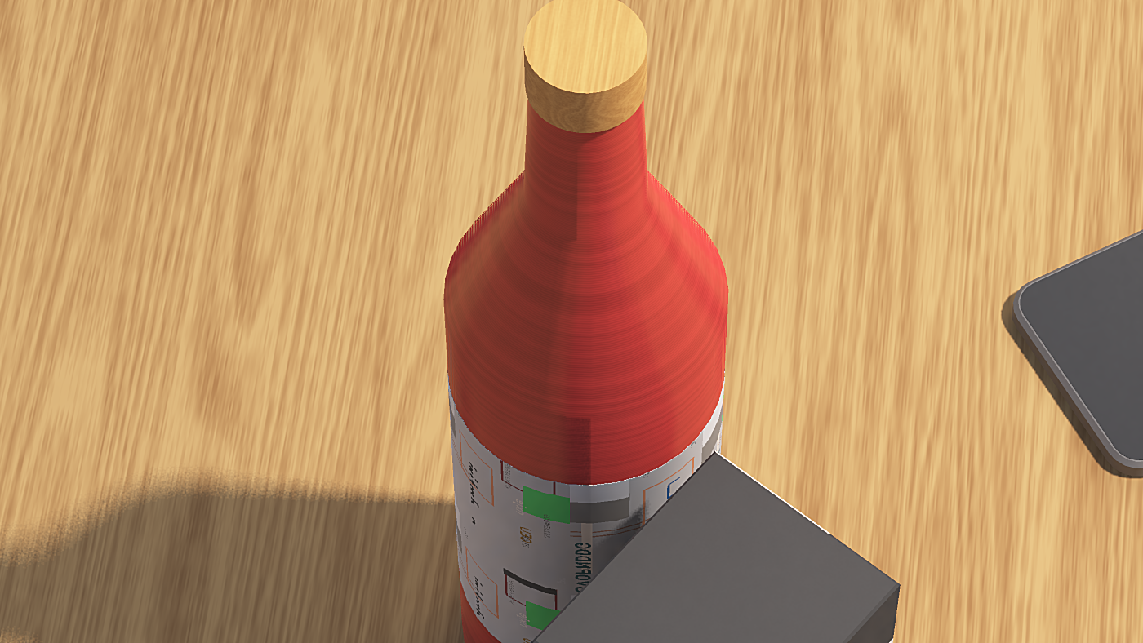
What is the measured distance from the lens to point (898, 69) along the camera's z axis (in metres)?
1.372

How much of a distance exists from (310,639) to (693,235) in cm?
23.6

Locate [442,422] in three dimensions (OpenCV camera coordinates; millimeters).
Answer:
(-40, 32, 1302)

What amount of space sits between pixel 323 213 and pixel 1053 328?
237 mm

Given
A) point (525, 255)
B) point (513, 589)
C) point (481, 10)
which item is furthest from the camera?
point (481, 10)

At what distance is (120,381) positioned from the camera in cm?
131.0

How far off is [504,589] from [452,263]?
12.1 centimetres

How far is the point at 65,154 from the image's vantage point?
135.6cm

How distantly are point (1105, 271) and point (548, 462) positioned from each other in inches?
11.01

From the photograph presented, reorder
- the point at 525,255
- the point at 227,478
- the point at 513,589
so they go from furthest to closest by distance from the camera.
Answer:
the point at 227,478 → the point at 513,589 → the point at 525,255

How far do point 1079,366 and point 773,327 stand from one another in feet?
0.320

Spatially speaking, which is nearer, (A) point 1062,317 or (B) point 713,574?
(B) point 713,574

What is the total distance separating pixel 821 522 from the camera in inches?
50.49

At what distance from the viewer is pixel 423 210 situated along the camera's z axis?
1344mm

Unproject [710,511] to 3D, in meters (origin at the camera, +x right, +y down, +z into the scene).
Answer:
(0.037, 0.050, 1.098)

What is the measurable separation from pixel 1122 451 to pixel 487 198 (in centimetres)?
22.2

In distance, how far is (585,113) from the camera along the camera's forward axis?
39.70 inches

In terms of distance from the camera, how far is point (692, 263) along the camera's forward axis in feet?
3.560

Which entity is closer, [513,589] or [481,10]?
[513,589]

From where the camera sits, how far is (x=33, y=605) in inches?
49.94

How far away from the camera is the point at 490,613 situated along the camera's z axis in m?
1.206

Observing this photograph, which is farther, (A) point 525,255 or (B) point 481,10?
(B) point 481,10

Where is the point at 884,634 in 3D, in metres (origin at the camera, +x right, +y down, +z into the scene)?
(0.083, 0.083, 1.103)
